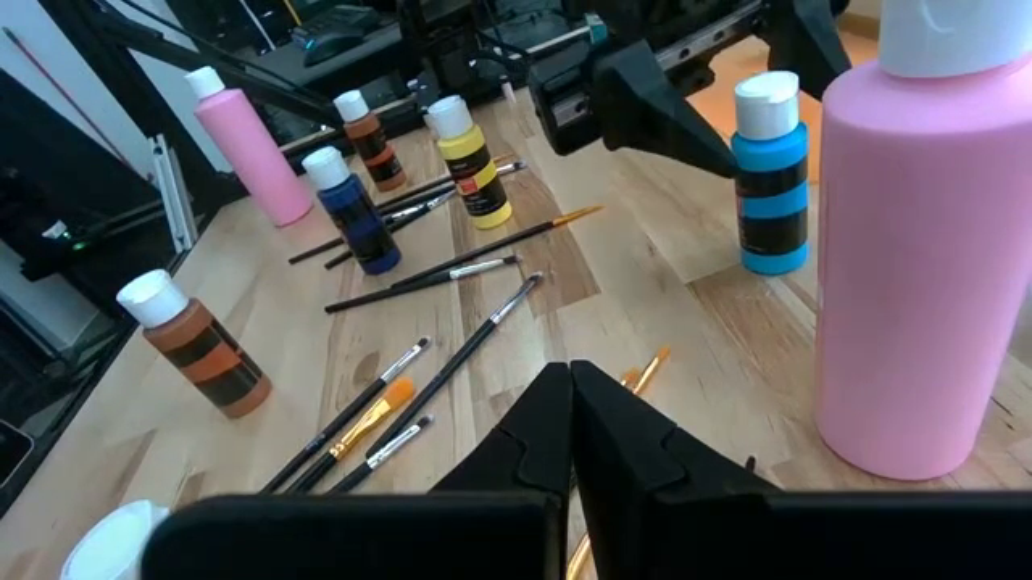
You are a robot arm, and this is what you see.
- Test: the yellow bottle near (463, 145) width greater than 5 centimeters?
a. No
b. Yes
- a
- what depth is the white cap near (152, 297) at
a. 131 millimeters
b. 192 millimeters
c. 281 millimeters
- c
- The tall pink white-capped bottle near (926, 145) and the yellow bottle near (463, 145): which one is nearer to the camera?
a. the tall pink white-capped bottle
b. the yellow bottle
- a
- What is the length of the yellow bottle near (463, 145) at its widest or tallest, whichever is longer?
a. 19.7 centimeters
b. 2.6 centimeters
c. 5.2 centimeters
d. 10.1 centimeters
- d
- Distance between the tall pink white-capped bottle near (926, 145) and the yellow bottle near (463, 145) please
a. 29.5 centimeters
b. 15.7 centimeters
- a
